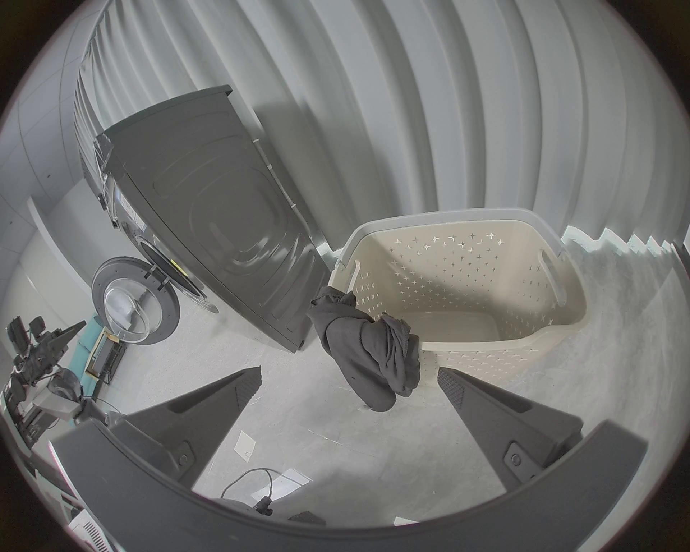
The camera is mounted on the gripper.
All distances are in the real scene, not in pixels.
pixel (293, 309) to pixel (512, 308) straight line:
643mm
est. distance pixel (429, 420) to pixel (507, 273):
400mm
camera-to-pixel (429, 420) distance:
366mm
